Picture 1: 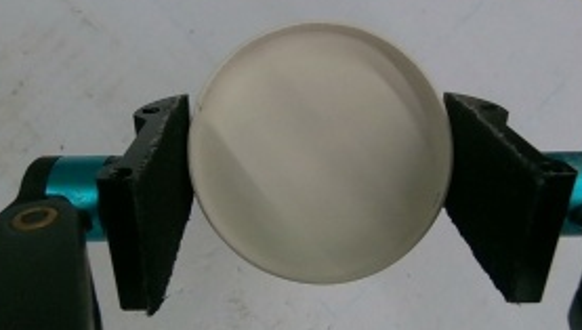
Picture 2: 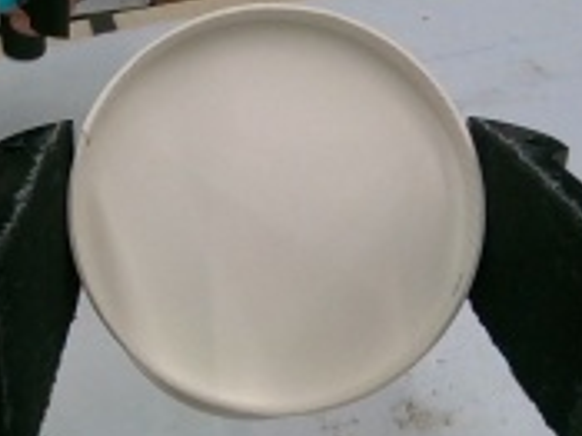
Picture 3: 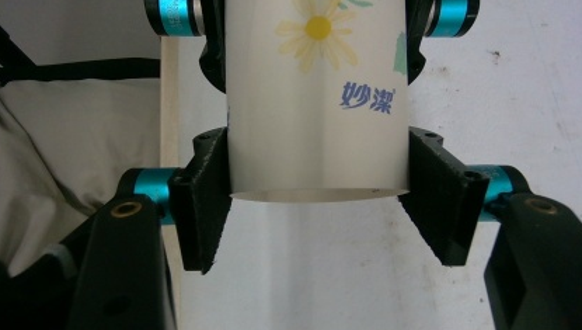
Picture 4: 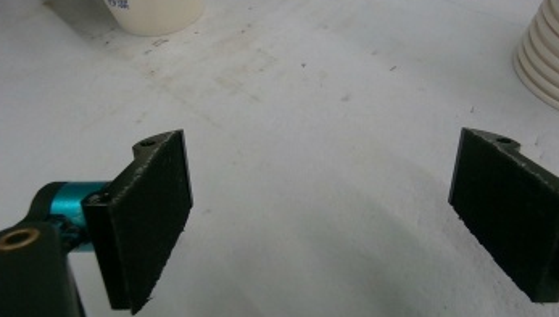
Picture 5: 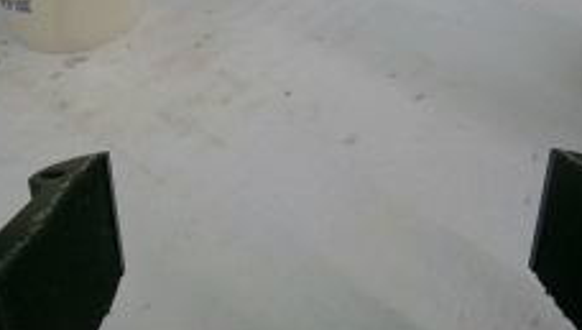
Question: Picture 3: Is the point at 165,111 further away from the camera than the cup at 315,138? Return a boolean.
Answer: true

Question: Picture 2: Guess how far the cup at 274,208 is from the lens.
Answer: Maybe 97 mm.

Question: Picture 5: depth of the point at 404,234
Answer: Around 146 mm.

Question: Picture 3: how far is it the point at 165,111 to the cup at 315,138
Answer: About 186 mm.

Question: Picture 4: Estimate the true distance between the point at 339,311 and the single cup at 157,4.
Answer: It's about 175 mm.

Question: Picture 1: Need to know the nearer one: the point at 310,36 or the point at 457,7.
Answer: The nearer one is the point at 310,36.

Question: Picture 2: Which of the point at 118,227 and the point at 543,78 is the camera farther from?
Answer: Probably the point at 543,78.

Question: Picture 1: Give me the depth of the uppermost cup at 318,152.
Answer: It's roughly 94 mm from the lens.

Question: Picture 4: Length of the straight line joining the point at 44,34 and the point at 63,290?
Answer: My estimate is 215 mm.

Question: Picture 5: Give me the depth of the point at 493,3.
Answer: Maybe 231 mm.

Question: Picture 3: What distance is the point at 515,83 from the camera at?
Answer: It's about 248 mm away.

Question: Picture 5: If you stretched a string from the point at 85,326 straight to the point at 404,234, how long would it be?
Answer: Around 86 mm, point to point.

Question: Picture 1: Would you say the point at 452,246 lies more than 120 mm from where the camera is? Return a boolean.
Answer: true

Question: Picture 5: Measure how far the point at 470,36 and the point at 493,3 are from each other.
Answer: Best guess: 28 mm.

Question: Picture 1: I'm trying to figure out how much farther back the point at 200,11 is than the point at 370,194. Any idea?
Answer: Looks like 187 mm.

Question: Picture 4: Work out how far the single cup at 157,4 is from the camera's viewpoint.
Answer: Depth: 189 mm.

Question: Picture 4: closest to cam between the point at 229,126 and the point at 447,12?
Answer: The point at 229,126 is nearer the lens.

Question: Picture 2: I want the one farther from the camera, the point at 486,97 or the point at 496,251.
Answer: It would be the point at 486,97.

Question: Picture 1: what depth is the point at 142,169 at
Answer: Depth: 76 mm.

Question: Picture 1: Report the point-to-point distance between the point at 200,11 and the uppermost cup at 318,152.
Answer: Approximately 218 mm.

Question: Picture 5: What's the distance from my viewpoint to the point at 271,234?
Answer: Estimated at 147 mm.

